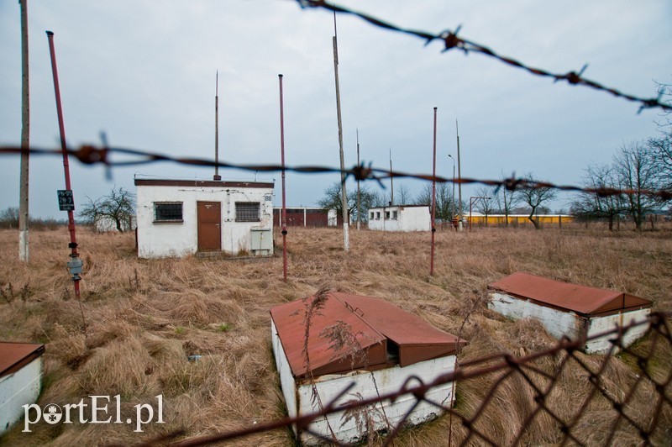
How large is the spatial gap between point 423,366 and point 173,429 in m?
2.15

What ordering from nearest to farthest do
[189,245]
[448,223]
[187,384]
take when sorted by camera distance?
[187,384], [189,245], [448,223]

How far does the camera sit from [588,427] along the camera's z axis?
8.27ft

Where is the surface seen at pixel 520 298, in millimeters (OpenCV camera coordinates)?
(2785, 1136, 4816)

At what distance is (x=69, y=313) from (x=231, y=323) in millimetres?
2579

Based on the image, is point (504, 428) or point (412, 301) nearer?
point (504, 428)

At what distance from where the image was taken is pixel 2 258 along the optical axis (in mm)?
9992

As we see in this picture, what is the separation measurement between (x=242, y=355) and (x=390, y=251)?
9510 mm

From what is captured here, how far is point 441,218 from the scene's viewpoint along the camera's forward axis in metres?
45.3

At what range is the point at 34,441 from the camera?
2.54m

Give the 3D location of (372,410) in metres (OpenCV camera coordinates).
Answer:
(0.25, 1.29, 2.21)

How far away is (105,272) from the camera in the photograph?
7.95 m

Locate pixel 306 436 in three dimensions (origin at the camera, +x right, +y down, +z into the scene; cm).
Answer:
(-23, 162, 242)

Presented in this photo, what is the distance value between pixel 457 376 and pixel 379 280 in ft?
22.8

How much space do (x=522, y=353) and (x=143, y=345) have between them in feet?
15.0

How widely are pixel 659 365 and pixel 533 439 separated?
2.29m

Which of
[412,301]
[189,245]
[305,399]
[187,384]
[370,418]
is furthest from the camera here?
[189,245]

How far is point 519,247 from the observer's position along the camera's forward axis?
1303 cm

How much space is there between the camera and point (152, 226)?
11.4 m

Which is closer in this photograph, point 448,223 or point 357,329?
point 357,329

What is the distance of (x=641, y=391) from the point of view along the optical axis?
301cm

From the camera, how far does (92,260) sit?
925 centimetres

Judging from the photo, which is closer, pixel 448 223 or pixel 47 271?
pixel 47 271
